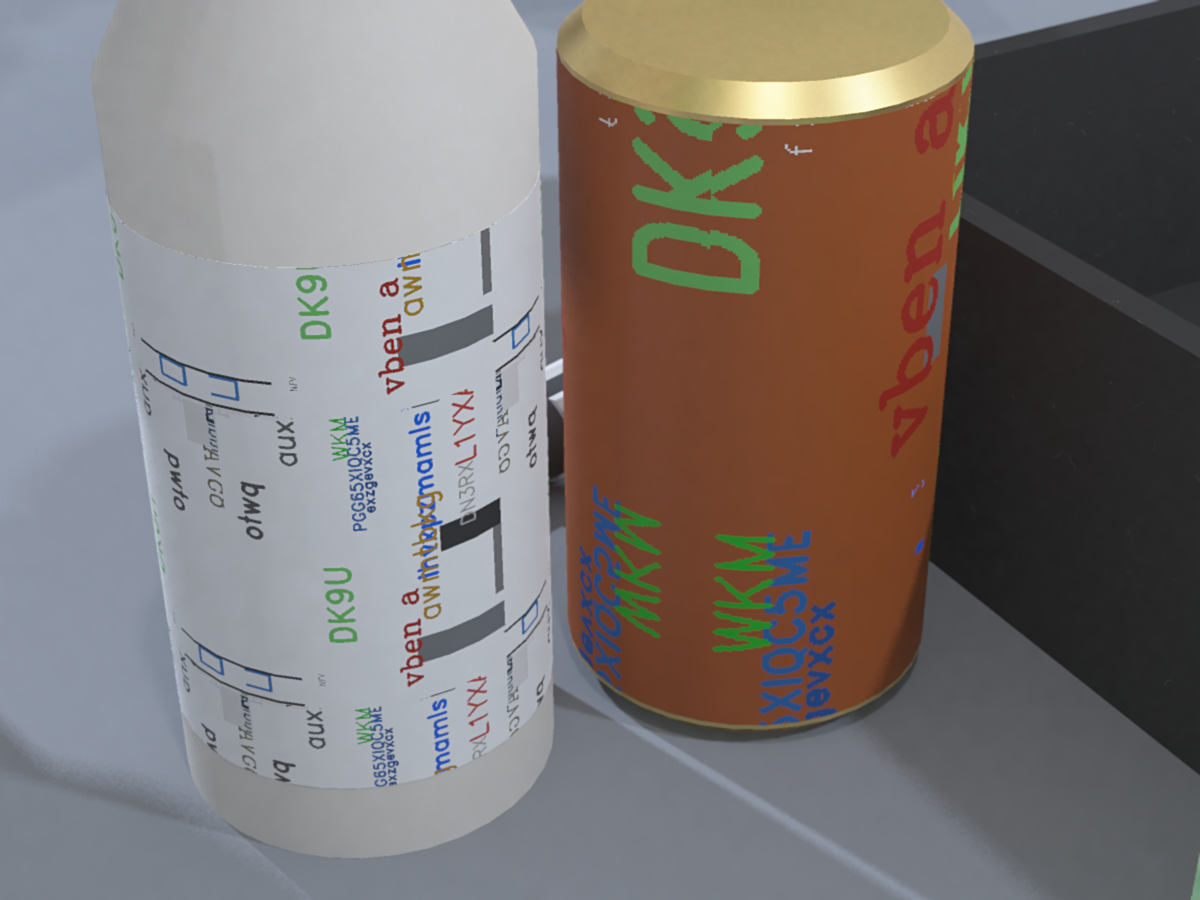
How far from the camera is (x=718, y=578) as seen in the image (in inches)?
13.92

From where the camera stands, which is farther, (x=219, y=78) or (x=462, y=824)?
(x=462, y=824)

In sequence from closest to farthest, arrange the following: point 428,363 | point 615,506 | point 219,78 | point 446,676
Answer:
point 219,78
point 428,363
point 446,676
point 615,506

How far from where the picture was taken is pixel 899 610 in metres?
0.371

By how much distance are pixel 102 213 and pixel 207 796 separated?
24.2 centimetres

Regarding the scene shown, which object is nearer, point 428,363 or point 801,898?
point 428,363

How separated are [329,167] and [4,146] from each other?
1.121 ft

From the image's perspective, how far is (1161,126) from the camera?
1.583 ft

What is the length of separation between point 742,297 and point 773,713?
0.267 ft

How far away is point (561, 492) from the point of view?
442 millimetres

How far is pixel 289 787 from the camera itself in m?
0.343

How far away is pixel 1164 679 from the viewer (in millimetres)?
366

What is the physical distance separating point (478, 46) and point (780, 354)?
7.1 centimetres

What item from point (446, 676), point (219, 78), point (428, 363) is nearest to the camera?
point (219, 78)

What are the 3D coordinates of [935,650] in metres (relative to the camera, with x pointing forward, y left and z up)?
(0.395, -0.062, -0.037)

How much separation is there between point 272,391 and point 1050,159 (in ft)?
0.750

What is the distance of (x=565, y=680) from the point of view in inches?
15.29

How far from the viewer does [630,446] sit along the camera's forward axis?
0.349 m

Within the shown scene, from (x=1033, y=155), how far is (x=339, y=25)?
8.86 inches

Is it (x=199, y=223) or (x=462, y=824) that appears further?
(x=462, y=824)

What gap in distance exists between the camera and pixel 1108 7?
0.683 metres

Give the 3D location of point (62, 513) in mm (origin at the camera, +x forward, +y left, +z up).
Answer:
(437, 111, -13)

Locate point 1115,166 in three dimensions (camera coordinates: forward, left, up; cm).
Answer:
(48.1, -11.7, 6.4)
